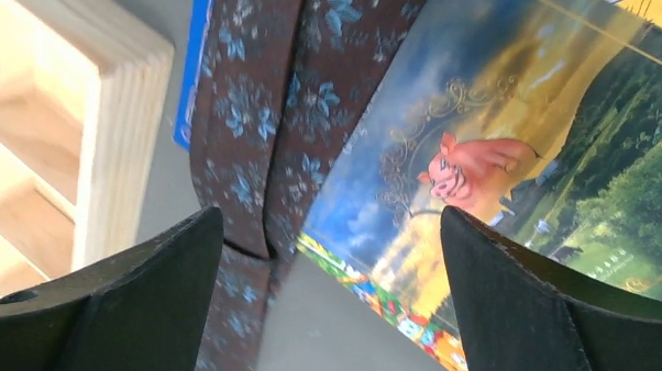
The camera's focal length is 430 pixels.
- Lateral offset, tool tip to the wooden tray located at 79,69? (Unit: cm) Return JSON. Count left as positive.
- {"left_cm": 12.4}
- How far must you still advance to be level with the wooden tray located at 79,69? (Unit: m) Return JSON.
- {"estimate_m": 0.086}
